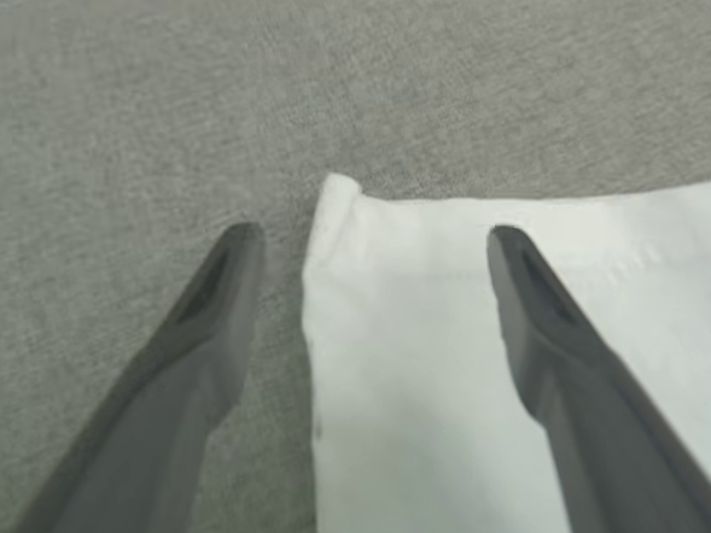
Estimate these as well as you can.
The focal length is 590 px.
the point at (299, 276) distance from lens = 13.6 centimeters.
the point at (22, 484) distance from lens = 12.7 centimeters.
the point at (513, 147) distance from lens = 14.3 centimeters.
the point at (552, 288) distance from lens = 8.5 centimeters.
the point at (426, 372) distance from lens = 12.6 centimeters.
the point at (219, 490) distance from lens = 12.6 centimeters.
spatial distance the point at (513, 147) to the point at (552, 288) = 6.8 centimeters.
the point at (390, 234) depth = 13.6 centimeters.
